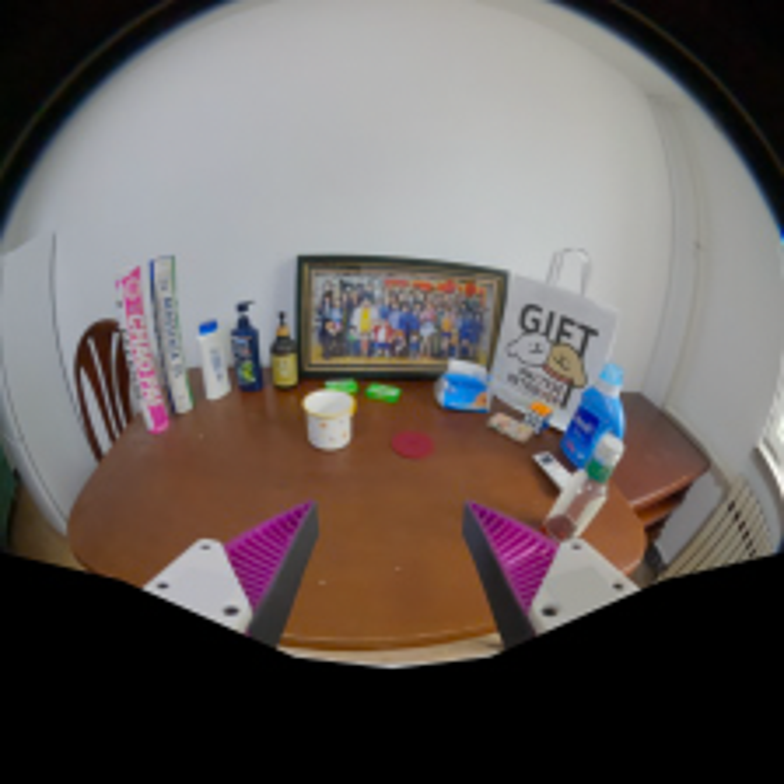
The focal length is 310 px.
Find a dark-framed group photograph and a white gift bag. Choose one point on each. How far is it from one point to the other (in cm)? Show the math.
Dark-framed group photograph: pixel (362, 316), depth ~ 81.6 cm
White gift bag: pixel (558, 341), depth ~ 65.4 cm
Difference in the image plane ~ 48.8 cm
Depth difference = 81.6 - 65.4 = 16.2 cm
Total distance = sqrt(difference in the image plane**2 + depth difference**2) = sqrt(48.8**2 + 16.2**2) = 51.4 cm
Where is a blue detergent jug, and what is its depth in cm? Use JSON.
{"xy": [600, 411], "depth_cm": 52.0}
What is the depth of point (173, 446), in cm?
52.2
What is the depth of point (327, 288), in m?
0.779
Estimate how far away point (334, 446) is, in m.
0.582
